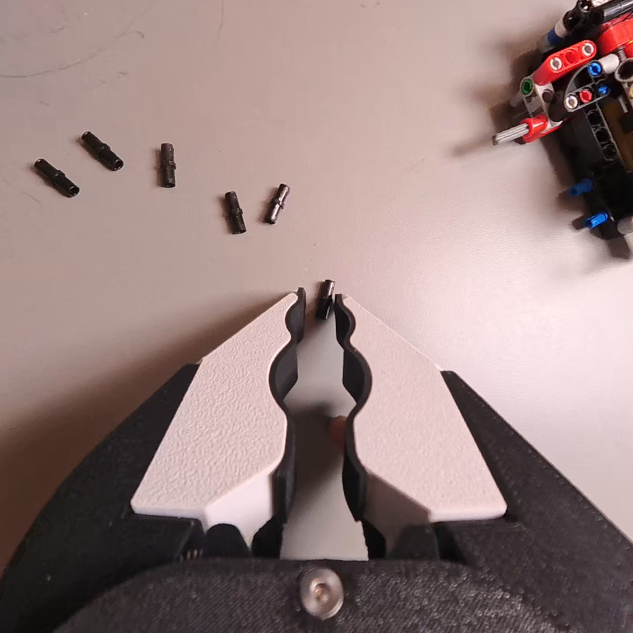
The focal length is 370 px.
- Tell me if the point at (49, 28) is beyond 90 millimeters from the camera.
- yes
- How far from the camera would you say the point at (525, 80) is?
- 159 millimeters
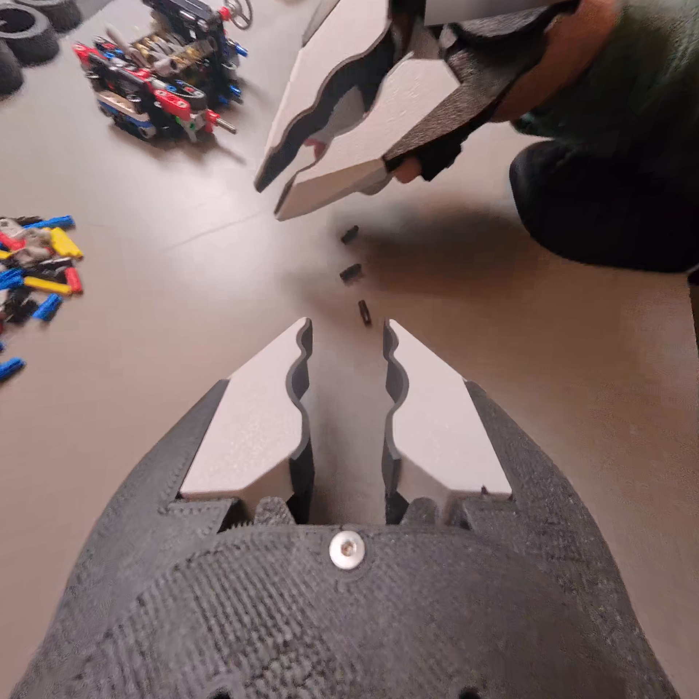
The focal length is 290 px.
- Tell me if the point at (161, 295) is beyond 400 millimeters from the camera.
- no
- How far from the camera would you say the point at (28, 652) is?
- 117 millimeters
